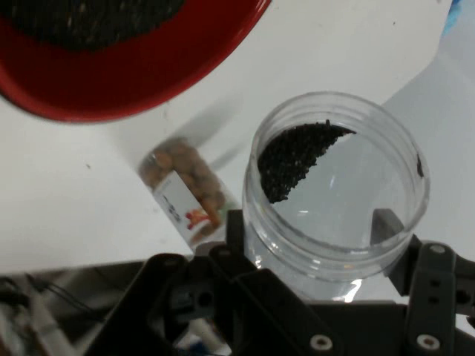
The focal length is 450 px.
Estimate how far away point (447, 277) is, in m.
0.123
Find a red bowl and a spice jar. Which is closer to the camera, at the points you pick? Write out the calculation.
Red bowl: pixel (116, 81), depth ≈ 24.4 cm
Spice jar: pixel (190, 193), depth ≈ 41.4 cm
Comparison: 24.4 < 41.4
Closer: red bowl
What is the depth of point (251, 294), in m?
0.111
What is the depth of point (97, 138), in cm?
36.0
